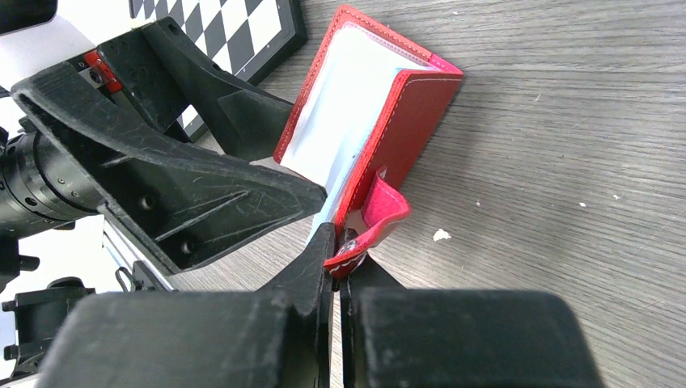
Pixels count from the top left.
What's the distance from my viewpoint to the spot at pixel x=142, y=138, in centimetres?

Approx. 14.0 centimetres.

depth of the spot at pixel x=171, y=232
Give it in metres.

Approx. 0.161 metres.

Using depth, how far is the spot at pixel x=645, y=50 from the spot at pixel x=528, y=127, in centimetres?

Approx. 4.8 centimetres.

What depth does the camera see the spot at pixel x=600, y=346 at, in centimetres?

Approx. 14.3 centimetres.

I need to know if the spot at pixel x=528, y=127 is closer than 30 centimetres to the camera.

Yes.

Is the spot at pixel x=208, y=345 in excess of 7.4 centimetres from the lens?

No.

